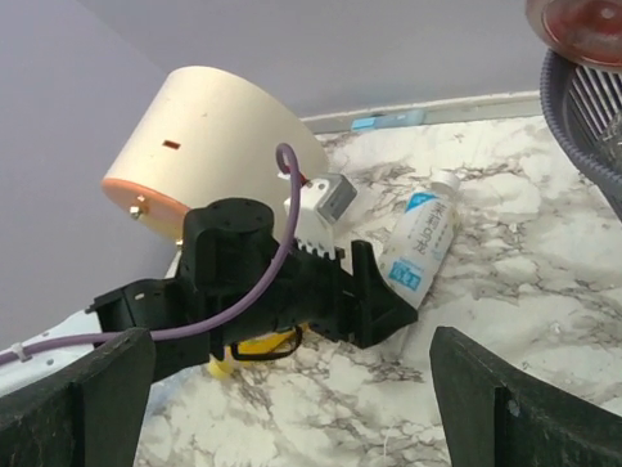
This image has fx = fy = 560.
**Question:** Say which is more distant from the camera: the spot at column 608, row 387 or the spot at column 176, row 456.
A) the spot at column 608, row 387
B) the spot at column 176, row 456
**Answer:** B

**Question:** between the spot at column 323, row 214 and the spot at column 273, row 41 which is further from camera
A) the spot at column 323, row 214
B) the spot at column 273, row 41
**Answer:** B

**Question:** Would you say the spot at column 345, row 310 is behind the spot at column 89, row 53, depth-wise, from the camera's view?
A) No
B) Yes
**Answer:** A

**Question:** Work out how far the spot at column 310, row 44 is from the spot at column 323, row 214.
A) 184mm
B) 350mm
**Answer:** B

